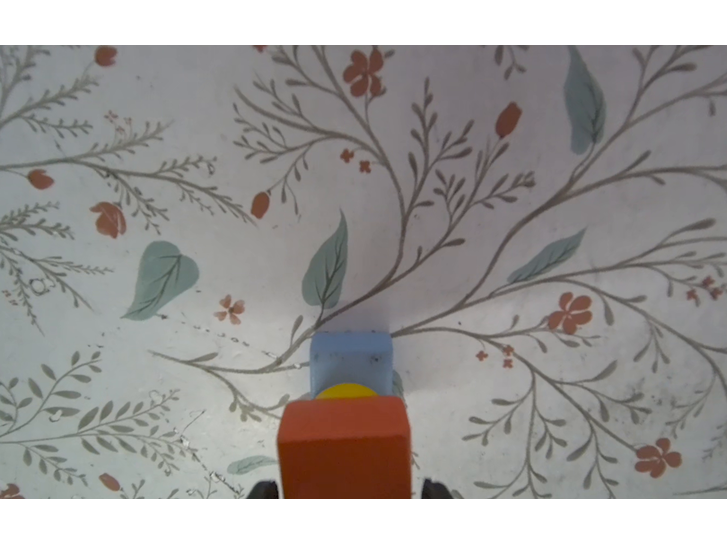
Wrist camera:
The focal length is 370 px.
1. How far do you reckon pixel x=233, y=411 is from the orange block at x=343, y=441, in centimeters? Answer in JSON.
{"answer_cm": 8.3}
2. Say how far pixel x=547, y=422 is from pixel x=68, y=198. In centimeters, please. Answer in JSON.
{"answer_cm": 19.4}
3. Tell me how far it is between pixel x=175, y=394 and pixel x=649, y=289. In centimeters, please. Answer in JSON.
{"answer_cm": 18.2}
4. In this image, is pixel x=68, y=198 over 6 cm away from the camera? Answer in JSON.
{"answer": true}
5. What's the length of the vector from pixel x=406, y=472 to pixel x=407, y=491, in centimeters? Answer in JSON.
{"answer_cm": 0.4}
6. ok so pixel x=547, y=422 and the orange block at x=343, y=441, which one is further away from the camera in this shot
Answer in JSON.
{"answer": "pixel x=547, y=422"}
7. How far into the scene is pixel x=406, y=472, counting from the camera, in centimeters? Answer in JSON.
{"answer_cm": 7.8}
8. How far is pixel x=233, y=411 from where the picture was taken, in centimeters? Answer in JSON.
{"answer_cm": 14.2}
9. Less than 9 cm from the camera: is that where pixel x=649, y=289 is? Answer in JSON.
{"answer": false}
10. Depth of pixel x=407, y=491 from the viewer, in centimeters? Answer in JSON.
{"answer_cm": 7.8}
